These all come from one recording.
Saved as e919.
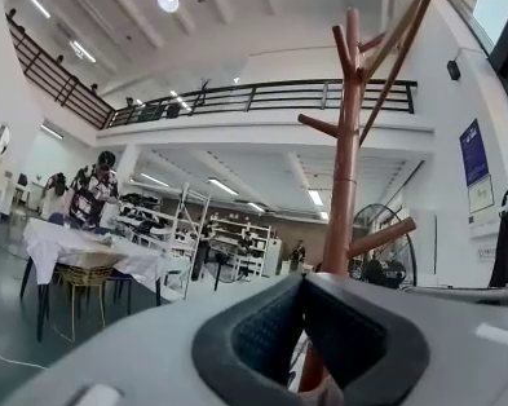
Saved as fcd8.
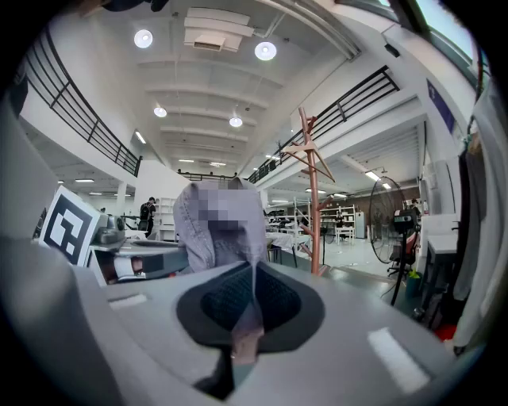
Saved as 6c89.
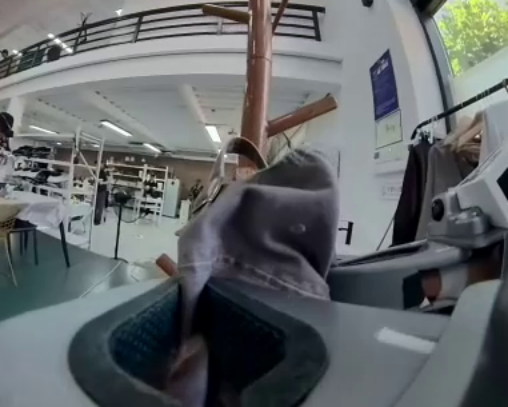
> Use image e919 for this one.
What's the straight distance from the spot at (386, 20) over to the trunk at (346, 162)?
About 3.93 m, straight-line.
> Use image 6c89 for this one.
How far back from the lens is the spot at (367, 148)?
Estimated at 1.63 m.
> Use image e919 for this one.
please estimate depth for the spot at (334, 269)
Depth: 0.20 m.
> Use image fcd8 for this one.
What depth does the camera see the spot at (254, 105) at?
Around 4.21 m.
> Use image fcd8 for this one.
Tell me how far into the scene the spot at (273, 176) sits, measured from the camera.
The spot at (273, 176) sits about 4.38 m away.
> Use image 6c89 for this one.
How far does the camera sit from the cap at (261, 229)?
Its depth is about 0.11 m.
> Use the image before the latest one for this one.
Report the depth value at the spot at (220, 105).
Looks like 4.12 m.
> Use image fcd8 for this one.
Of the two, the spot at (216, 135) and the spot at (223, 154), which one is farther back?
That would be the spot at (223, 154).
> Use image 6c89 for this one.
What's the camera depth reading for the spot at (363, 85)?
The camera is 1.61 m from the spot at (363, 85).
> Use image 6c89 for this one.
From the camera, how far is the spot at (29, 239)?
It's roughly 1.52 m from the lens.
